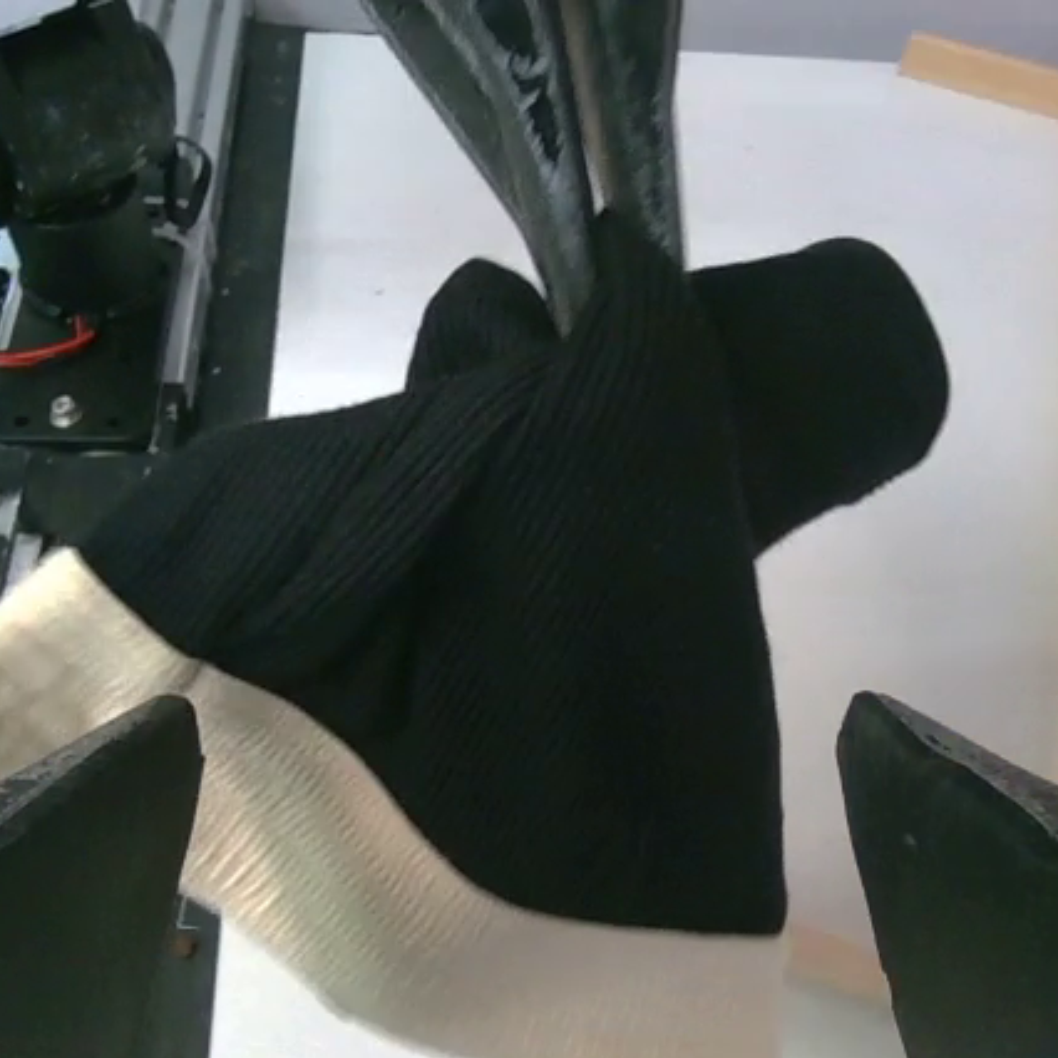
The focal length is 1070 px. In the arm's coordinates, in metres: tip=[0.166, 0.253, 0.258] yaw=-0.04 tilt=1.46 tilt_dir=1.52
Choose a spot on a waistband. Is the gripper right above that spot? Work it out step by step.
Waistband: at (465, 920)
Spot straight below the gripper: (521, 717)
Error right in the image ≈ -0.007 m
Error up in the image ≈ -0.020 m
Image right, in the arm's axes = (cos(yaw), sin(yaw)) = (cos(-0.04), sin(-0.04)) = (0.999, -0.040)
Image up, in the arm's axes = (-sin(yaw), cos(yaw)) = (0.040, 0.999)
Move = error right × image right + error up × image up = -0.007 × (0.999, -0.040) + (-0.020) × (0.040, 0.999) = (-0.008, -0.020) m
Target = tip + move = (0.166, 0.253) + (-0.008, -0.020) = (0.158, 0.233) m
Length of the move = √((-0.008)² + (-0.020)²) = 0.022 m
Lined up (within 0.02 m)? 0.022 ≥ 0.02, so no
